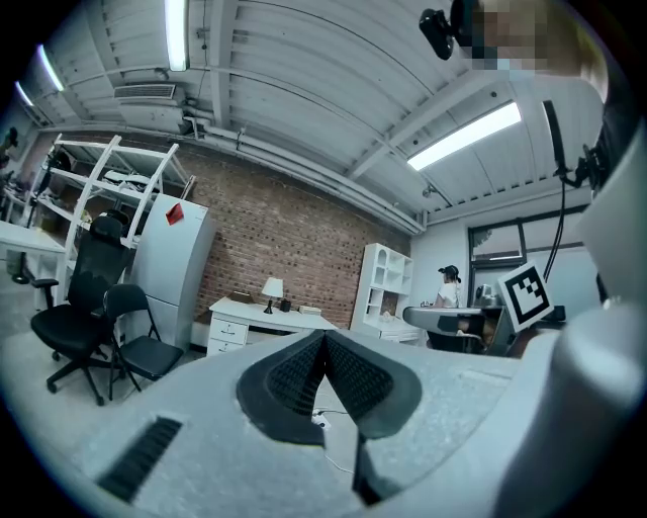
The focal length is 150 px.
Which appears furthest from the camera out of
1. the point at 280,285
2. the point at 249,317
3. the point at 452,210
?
the point at 452,210

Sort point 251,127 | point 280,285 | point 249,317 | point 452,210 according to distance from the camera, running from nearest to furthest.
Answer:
1. point 249,317
2. point 280,285
3. point 251,127
4. point 452,210

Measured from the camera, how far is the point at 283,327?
1322 mm

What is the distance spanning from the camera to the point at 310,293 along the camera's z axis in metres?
2.063

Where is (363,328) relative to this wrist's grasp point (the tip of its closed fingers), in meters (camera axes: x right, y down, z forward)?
(0.542, 0.967, 1.836)

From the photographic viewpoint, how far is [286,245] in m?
1.987

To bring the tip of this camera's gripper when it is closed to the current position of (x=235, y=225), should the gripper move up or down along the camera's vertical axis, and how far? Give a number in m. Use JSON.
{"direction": "up", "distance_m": 0.421}

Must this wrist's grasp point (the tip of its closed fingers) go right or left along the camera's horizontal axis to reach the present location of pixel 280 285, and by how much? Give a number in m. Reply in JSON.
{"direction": "left", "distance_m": 0.449}

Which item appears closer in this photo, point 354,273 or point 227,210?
point 227,210

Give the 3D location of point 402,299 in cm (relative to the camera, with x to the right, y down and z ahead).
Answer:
(149.6, 86.1, 262.5)

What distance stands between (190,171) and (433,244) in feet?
13.757

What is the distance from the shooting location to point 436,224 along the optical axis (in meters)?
2.654

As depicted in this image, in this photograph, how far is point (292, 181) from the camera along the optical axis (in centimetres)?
211.5

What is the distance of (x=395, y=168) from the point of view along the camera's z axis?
1971 mm

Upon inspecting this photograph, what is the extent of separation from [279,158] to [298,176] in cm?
35.9

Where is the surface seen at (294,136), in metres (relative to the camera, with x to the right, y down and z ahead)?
(-0.397, -1.631, 1.770)

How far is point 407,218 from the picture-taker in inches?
97.50

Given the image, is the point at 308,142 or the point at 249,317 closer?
the point at 249,317

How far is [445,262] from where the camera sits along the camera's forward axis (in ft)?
7.562

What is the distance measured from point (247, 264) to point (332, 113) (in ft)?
6.614

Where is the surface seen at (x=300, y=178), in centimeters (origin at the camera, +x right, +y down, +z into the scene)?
(-34.7, -115.6, 216.6)

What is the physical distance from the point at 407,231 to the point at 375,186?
119.7 centimetres

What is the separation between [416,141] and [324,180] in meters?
1.313

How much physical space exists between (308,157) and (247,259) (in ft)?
5.712

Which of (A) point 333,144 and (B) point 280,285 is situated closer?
(B) point 280,285

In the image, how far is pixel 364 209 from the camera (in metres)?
2.634

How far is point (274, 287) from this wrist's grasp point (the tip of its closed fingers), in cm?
146.6
